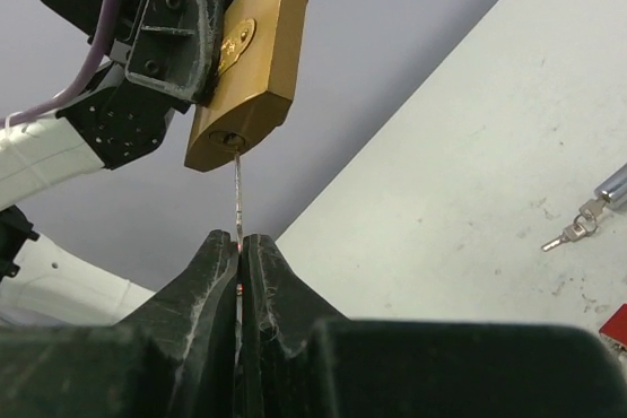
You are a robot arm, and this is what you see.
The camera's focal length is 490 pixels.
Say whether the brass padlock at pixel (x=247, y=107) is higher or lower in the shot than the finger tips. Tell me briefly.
The brass padlock at pixel (x=247, y=107) is higher in the shot.
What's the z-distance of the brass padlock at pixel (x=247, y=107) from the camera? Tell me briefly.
Roughly 138 mm.
